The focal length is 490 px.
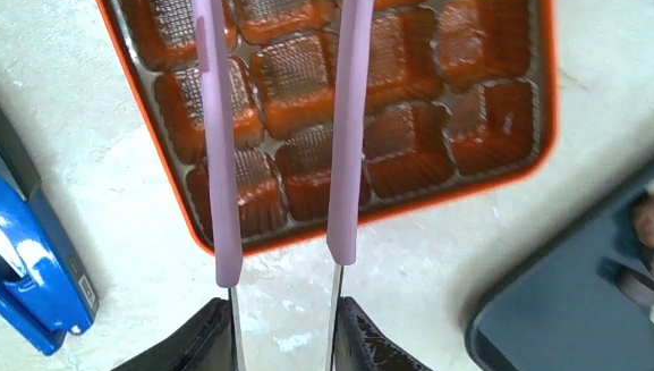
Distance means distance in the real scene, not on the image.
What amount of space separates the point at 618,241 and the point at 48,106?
368 millimetres

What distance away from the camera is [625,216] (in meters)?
0.334

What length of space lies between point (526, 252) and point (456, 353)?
9.2 cm

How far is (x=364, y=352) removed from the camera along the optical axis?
0.095 metres

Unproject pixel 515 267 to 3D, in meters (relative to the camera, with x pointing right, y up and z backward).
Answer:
(0.130, -0.057, -0.337)

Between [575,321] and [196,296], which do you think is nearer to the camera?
[196,296]

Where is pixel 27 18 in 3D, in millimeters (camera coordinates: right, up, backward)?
(-145, 80, -236)

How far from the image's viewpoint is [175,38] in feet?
0.806

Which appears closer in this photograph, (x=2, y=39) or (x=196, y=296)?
(x=2, y=39)

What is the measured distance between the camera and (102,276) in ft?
0.950

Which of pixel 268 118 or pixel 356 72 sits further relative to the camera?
pixel 268 118

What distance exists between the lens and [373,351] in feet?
0.319

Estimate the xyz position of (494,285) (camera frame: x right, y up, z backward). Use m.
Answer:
(0.117, -0.070, -0.339)

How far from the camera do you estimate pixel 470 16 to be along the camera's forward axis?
0.264 metres

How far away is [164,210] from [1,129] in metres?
0.090

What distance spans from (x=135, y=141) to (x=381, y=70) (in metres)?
0.139

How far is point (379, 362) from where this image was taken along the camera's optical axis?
9.0 cm

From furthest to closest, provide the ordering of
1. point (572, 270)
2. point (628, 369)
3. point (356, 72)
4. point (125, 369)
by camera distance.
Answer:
point (628, 369), point (572, 270), point (356, 72), point (125, 369)

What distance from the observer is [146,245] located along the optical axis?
0.287 m

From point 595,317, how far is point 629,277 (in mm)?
44

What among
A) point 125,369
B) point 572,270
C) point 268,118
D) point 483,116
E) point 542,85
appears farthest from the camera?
point 572,270

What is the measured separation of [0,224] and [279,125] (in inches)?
5.98

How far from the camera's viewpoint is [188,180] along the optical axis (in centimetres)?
22.6
